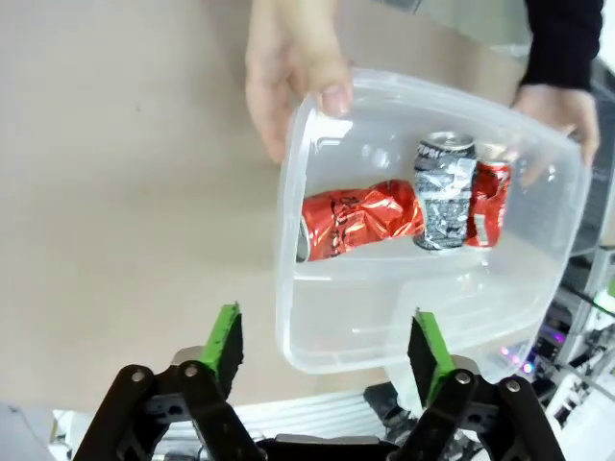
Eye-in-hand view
Input: How far away does the point at column 117, row 111 sit from the point where this was shot? Report lengths in cm. Just the number.
Output: 32.5
Input: Which is nearest the camera out of the point at column 87, row 316 and the point at column 475, row 64?
Output: point at column 87, row 316
Input: What's the distance between the point at column 87, row 316 and the point at column 601, row 310? Report lengths in cm. Just the number.
Output: 182.1
Input: What's the 3D distance the point at column 155, row 185 to the point at column 91, row 279? Report lengths in cm. Just the number.
Output: 14.3
Input: Estimate the camera's range to the point at column 91, row 279. Report lengths in cm. Just the number.
Output: 36.8
Input: How far is the point at column 601, row 207 from the point at column 117, row 111? Report lengths in cm. Just the number.
Output: 81.7
